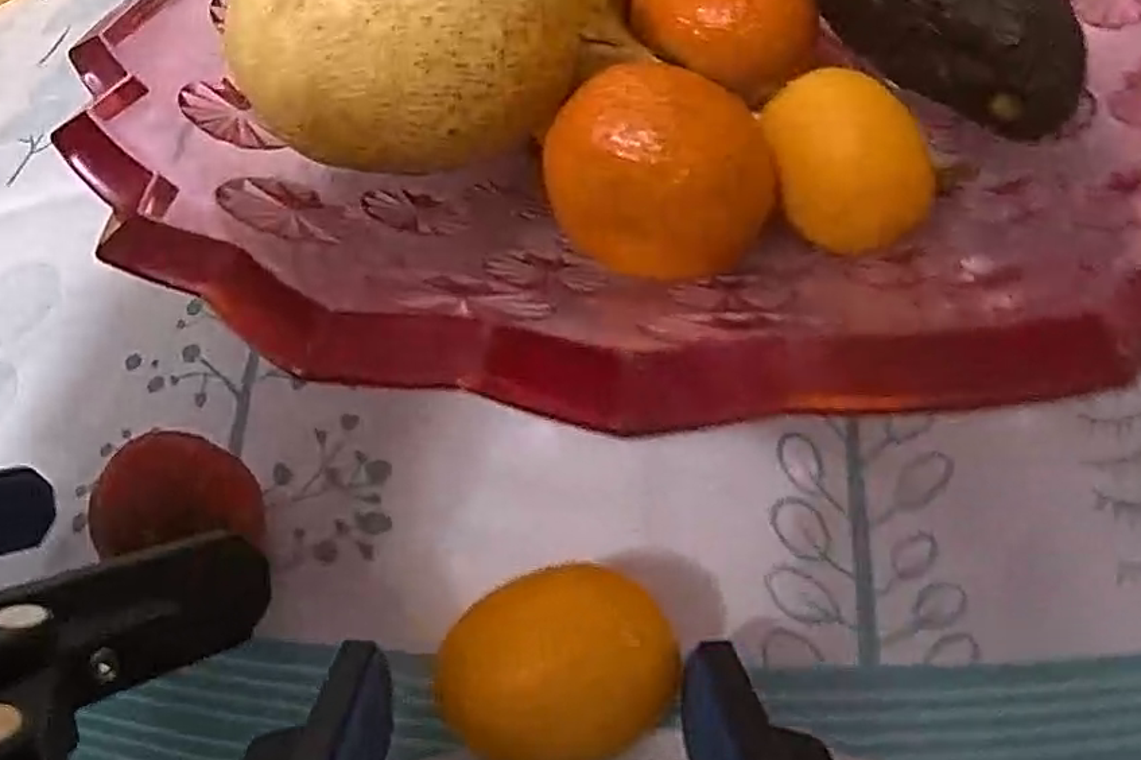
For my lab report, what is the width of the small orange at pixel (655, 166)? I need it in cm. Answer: The small orange at pixel (655, 166): about 4.0 centimeters.
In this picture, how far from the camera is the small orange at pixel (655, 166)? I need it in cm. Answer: The small orange at pixel (655, 166) sits about 12.5 centimeters away.
